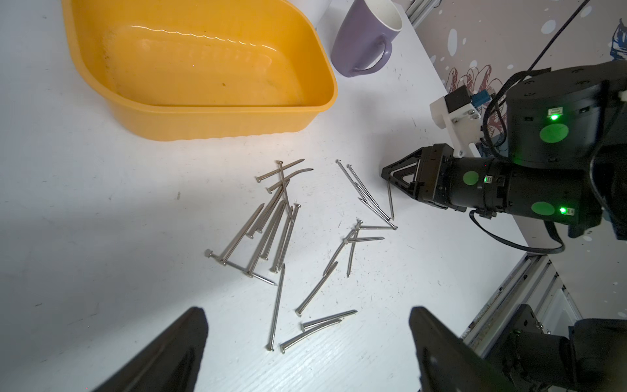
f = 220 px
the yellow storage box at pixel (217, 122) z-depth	21.0 centimetres.
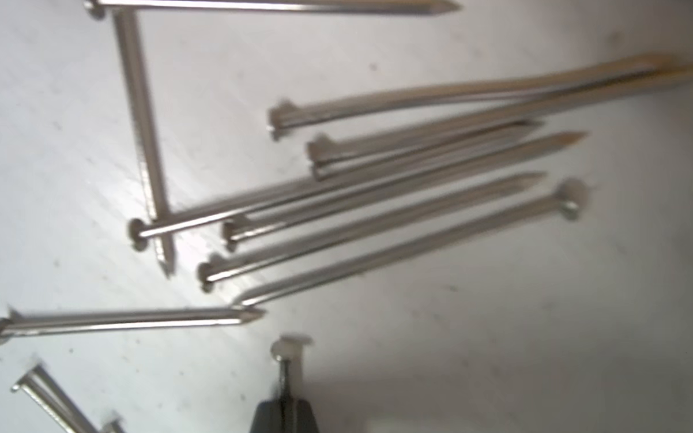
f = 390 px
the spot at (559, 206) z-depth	7.6 centimetres.
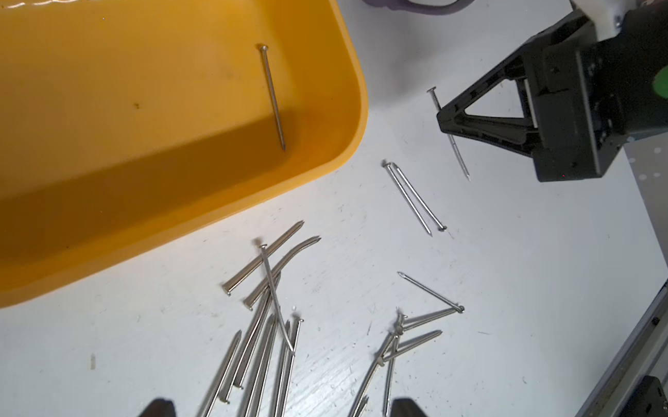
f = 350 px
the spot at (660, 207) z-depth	61.0 centimetres.
